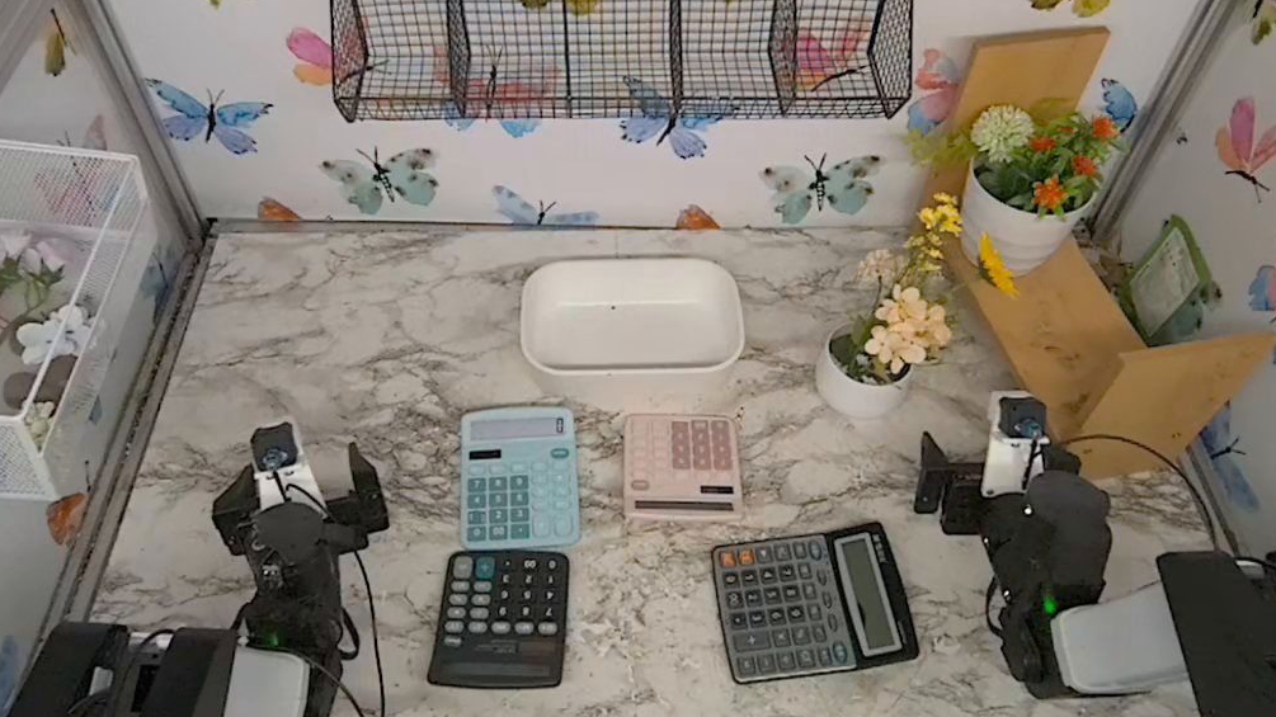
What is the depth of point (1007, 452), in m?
0.820
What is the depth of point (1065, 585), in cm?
72.8
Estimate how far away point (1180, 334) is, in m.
1.128
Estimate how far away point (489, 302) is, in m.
1.159
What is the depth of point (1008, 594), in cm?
77.3
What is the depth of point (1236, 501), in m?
1.030
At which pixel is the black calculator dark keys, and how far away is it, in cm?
(498, 618), 88.1 cm
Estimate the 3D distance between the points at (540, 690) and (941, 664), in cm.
37.0
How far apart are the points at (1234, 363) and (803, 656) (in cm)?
46.8
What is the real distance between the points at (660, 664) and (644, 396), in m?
0.298
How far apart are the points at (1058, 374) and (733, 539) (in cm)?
38.3
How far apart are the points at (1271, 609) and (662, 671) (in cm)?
49.4
